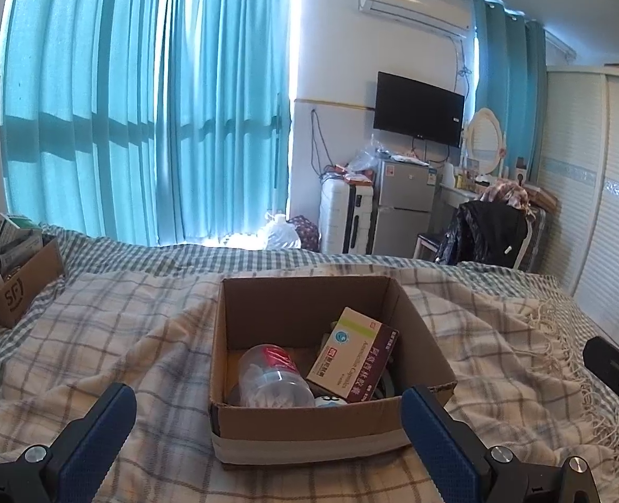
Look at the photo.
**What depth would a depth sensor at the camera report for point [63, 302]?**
The camera is 40.2 cm from point [63, 302].

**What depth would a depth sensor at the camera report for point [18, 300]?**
The camera is 39.8 cm from point [18, 300].

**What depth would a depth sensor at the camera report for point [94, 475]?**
The camera is 5.7 cm from point [94, 475].

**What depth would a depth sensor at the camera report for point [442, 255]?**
The camera is 141.9 cm from point [442, 255].

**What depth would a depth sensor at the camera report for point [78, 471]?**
The camera is 5.0 cm from point [78, 471].

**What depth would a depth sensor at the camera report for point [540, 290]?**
The camera is 64.2 cm from point [540, 290].

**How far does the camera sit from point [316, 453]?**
24.2 cm.

